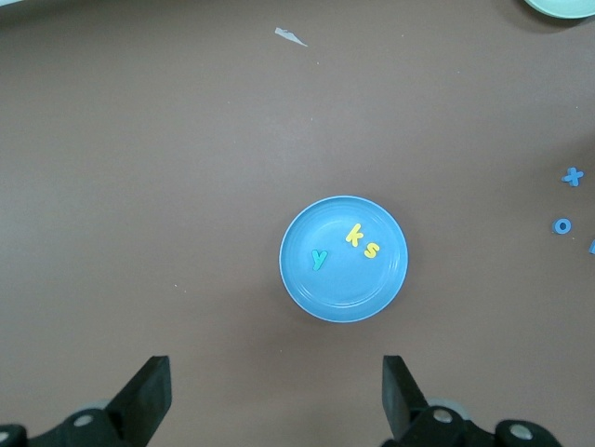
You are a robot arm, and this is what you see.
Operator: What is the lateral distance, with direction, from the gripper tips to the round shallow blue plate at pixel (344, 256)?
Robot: 3.1 in right to line up with the round shallow blue plate at pixel (344, 256).
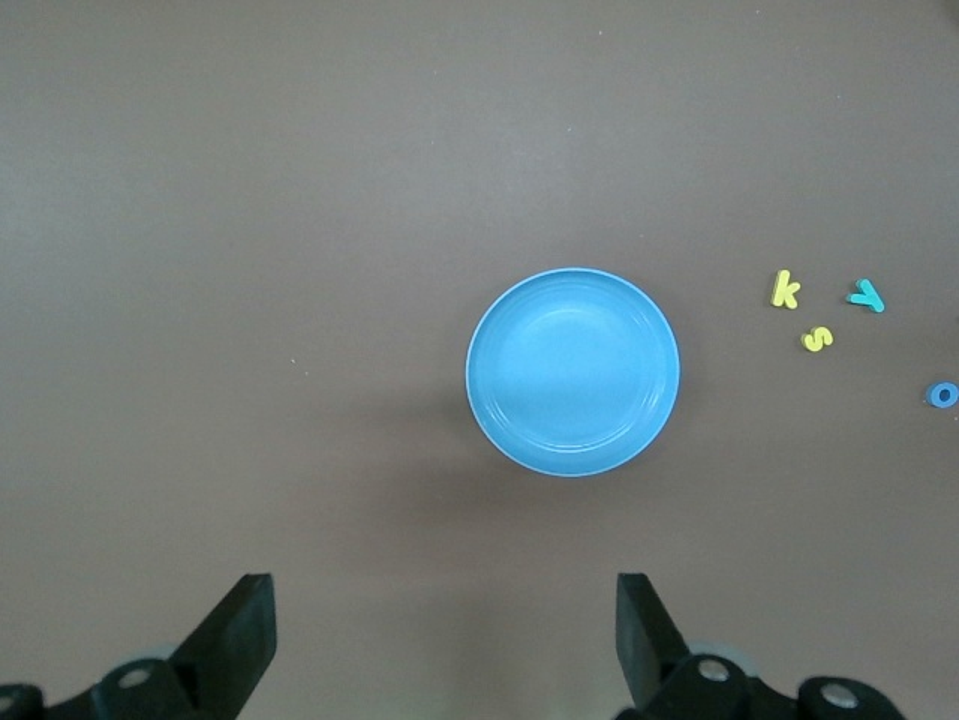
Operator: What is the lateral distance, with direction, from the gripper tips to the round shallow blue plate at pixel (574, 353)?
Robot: 3.8 in right to line up with the round shallow blue plate at pixel (574, 353).
